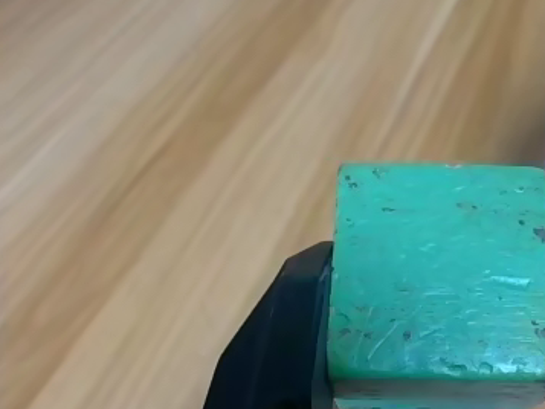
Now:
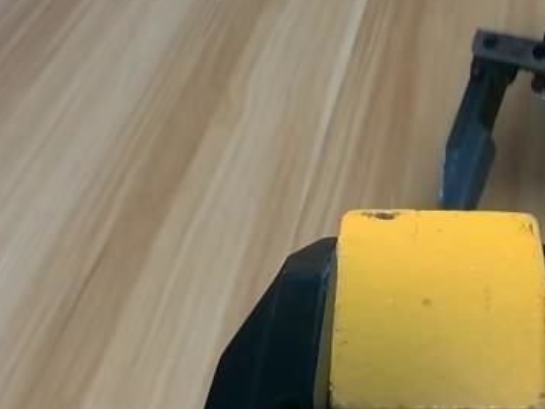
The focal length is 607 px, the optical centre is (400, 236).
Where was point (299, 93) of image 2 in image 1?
[392, 38]
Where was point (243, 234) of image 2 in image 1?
[312, 160]
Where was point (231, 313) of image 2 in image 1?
[286, 235]
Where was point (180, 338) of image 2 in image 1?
[229, 248]
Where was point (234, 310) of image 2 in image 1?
[290, 233]
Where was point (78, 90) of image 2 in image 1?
out of view
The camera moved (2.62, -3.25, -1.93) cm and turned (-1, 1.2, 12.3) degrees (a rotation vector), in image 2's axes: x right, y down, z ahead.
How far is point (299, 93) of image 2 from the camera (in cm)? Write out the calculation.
In image 1: (392, 38)
Lens distortion: small
With the camera's turn undone = (392, 38) rotated by (1, -1.2, -12.3) degrees = (336, 34)
Parallax in y = 34 - 93 = -59 px
Pixels from centre = 34 - 236 = -202 px
Depth = (focal length * move down - pixels from centre * move ahead) / parallax = (607 * (-3.25) - (-202) * (-1.93)) / (-59) = (-1972.75 - 389.86) / (-59) = -2362.61 / (-59) = 40.0 cm
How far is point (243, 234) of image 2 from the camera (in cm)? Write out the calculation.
In image 1: (312, 160)
Lens distortion: small
With the camera's turn undone = (312, 160) rotated by (1, -1.2, -12.3) degrees = (283, 171)
Parallax in y = 171 - 234 = -63 px
Pixels from centre = 171 - 236 = -65 px
Depth = (focal length * move down - pixels from centre * move ahead) / parallax = (607 * (-3.25) - (-65) * (-1.93)) / (-63) = (-1972.75 - 125.45) / (-63) = -2098.2 / (-63) = 33.3 cm
